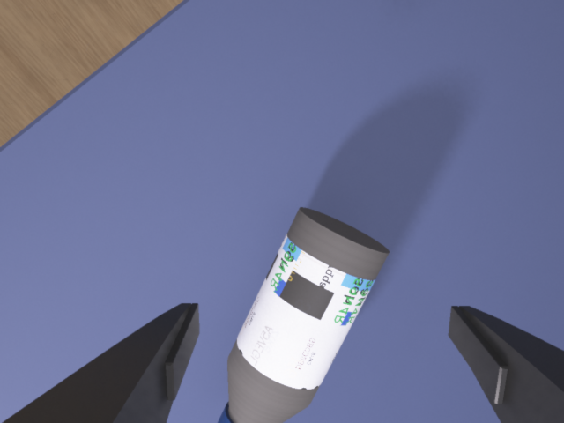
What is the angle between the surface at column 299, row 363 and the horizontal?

About 2°

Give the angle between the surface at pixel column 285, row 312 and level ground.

About 41°

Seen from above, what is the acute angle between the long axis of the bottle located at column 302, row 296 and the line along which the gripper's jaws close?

About 65°

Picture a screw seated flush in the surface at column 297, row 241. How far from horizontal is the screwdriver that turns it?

About 23°

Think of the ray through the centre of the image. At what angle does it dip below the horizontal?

About 72°

